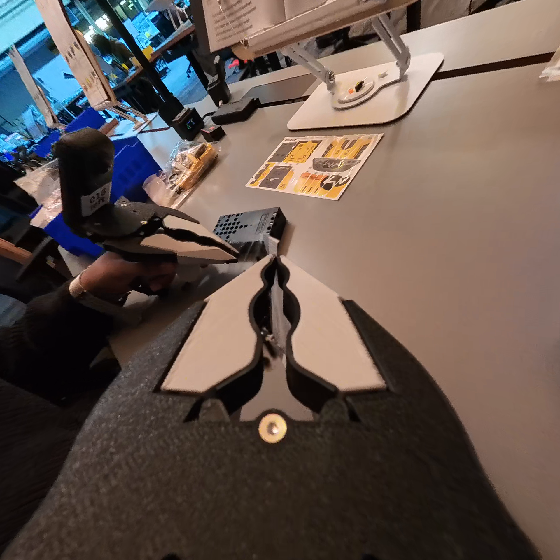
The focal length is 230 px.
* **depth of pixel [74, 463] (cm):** 5.0
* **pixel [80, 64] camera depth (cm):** 102.7
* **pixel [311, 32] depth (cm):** 28.7
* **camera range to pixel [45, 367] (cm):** 33.0
